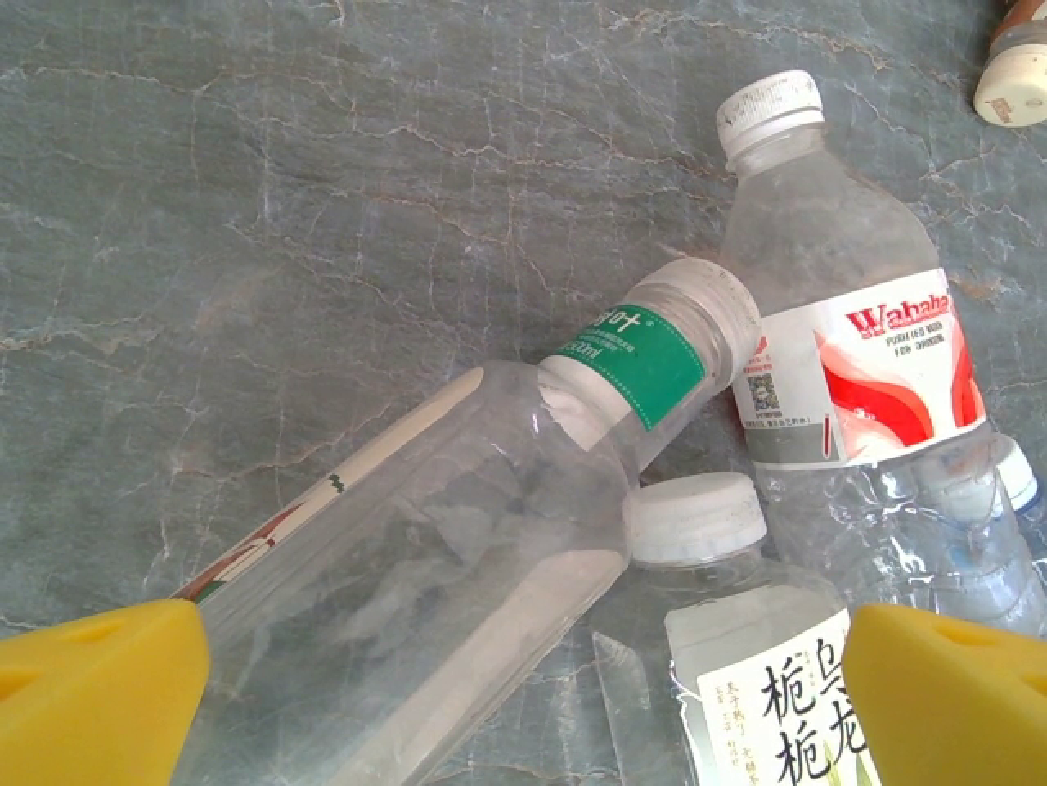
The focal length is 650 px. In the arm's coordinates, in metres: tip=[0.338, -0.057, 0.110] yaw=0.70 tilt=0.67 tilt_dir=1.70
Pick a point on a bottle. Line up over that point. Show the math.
Bottle: pixel (390, 606)
Where the gripper would land: (440, 579)
Error right in the picture ≈ -0.010 m
Error up in the picture ≈ -0.004 m
Picture right, in the arm's axes = (cos(yaw), sin(yaw)) = (cos(0.70), sin(0.70)) = (0.765, 0.644)
Picture up, in the arm's axes = (-sin(yaw), cos(yaw)) = (-0.644, 0.765)
Move = error right × picture right + error up × picture up = -0.010 × (0.765, 0.644) + (-0.004) × (-0.644, 0.765) = (-0.005, -0.010) m
New position = tip + move = (0.338, -0.057) + (-0.005, -0.010) = (0.333, -0.067) m
Distance to move = √((-0.005)² + (-0.010)²) = 0.011 m
Lined up already (within 0.02 m)? 0.011 < 0.02, so yes
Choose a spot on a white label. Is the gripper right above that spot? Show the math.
White label: pixel (859, 377)
Where the gripper would land: (440, 579)
Error right in the picture ≈ 0.122 m
Error up in the picture ≈ 0.047 m
Picture right, in the arm's axes = (cos(yaw), sin(yaw)) = (cos(0.70), sin(0.70)) = (0.765, 0.644)
Picture up, in the arm's axes = (-sin(yaw), cos(yaw)) = (-0.644, 0.765)
Move = error right × picture right + error up × picture up = 0.122 × (0.765, 0.644) + 0.047 × (-0.644, 0.765) = (0.063, 0.115) m
New position = tip + move = (0.338, -0.057) + (0.063, 0.115) = (0.401, 0.058) m
Distance to move = √(0.063² + 0.115²) = 0.131 m
Lined up (within 0.02 m)? 0.131 ≥ 0.02, so no
